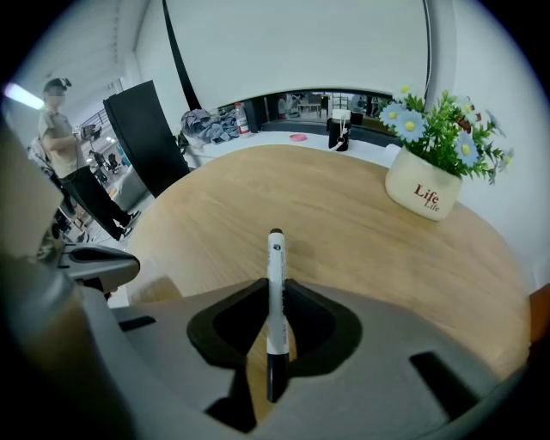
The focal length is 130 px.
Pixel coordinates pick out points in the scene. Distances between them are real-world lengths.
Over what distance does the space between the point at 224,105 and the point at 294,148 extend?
942 millimetres

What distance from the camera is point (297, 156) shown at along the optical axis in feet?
0.977

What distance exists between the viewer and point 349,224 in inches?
5.96

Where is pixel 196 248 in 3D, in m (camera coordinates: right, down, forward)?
(-0.108, 0.044, 0.157)

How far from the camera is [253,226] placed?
0.559 ft

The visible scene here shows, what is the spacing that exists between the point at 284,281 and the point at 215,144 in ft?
3.313

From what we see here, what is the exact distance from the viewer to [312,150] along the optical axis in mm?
317

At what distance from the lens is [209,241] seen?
6.39 inches

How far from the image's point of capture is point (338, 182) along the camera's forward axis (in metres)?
0.211

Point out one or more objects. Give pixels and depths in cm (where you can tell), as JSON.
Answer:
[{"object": "round wooden table", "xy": [362, 231], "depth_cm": 14.2}, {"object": "white marker", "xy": [276, 283], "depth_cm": 10.4}, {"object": "flower pot", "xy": [425, 193]}]

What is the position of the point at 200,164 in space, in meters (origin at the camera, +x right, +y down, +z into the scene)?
(-0.770, -0.532, 1.162)

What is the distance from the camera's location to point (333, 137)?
1.401 ft

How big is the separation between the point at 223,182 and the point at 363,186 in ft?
0.898

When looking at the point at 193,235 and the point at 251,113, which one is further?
the point at 251,113

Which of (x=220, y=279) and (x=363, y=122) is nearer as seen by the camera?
(x=220, y=279)

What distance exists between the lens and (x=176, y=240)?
0.171 meters

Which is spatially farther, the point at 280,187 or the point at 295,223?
the point at 280,187
